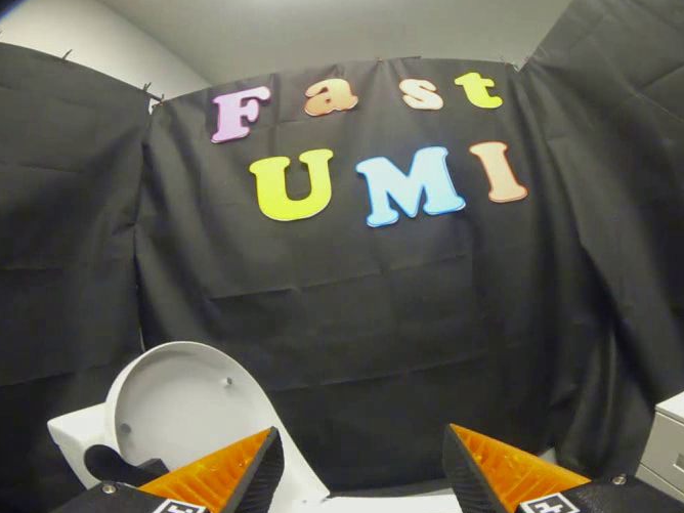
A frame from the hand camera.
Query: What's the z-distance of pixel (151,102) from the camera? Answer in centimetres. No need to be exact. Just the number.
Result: 149
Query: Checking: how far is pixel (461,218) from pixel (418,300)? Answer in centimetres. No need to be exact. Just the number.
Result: 41
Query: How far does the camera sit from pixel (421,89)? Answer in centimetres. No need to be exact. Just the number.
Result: 149
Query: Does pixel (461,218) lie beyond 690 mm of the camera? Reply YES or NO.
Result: YES
